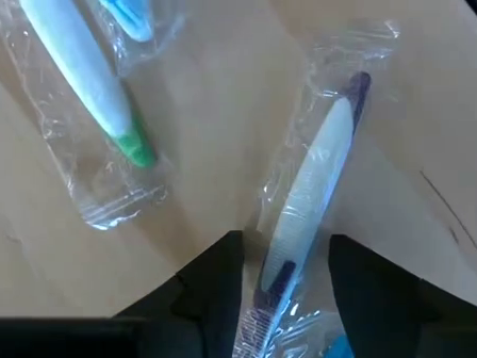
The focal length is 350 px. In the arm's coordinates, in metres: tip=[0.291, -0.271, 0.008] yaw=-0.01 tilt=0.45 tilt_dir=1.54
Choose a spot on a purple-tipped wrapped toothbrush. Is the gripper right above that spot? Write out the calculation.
Purple-tipped wrapped toothbrush: at (309, 202)
Where the gripper would land: (287, 254)
Offset right in the picture ~ 0.005 m
Offset up in the picture ~ 0.016 m
Picture right, in the arm's axes = (cos(yaw), sin(yaw)) = (cos(-0.01), sin(-0.01)) = (1.000, -0.010)
Picture up, in the arm's axes = (-sin(yaw), cos(yaw)) = (0.010, 1.000)
Move = offset right * picture right + offset up * picture up = 0.005 * (1.000, -0.010) + 0.016 * (0.010, 1.000) = (0.005, 0.016) m
Target = tip + move = (0.291, -0.271) + (0.005, 0.016) = (0.296, -0.255) m
Length of the move = sqrt(0.005**2 + 0.016**2) = 0.017 m
Lined up (within 0.02 m)? 0.017 < 0.02, so yes
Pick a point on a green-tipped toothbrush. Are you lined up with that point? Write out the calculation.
Green-tipped toothbrush: at (82, 79)
Where the gripper would land: (287, 254)
Offset right in the picture ~ -0.060 m
Offset up in the picture ~ 0.050 m
Picture right, in the arm's axes = (cos(yaw), sin(yaw)) = (cos(-0.01), sin(-0.01)) = (1.000, -0.010)
Picture up, in the arm's axes = (-sin(yaw), cos(yaw)) = (0.010, 1.000)
Move = offset right * picture right + offset up * picture up = -0.060 * (1.000, -0.010) + 0.050 * (0.010, 1.000) = (-0.059, 0.051) m
Target = tip + move = (0.291, -0.271) + (-0.059, 0.051) = (0.232, -0.220) m
Length of the move = sqrt((-0.059)**2 + 0.051**2) = 0.078 m
Lined up (within 0.02 m)? 0.078 >= 0.02, so no
